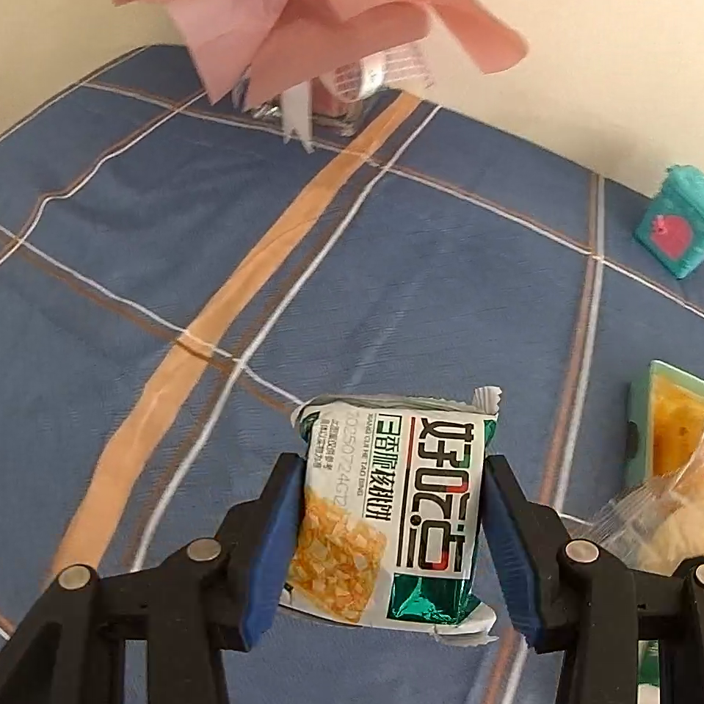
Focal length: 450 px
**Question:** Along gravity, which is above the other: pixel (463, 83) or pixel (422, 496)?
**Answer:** pixel (422, 496)

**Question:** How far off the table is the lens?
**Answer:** 23 centimeters

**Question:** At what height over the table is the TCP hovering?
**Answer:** 10 centimeters

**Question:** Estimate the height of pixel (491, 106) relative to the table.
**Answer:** 2 centimeters

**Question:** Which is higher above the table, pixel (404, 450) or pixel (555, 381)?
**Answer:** pixel (404, 450)

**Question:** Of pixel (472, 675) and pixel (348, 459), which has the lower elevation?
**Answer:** pixel (472, 675)

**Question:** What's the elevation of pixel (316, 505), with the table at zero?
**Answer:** 12 centimeters

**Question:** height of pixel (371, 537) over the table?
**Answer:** 12 centimeters

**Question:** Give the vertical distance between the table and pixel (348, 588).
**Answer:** 11 centimeters

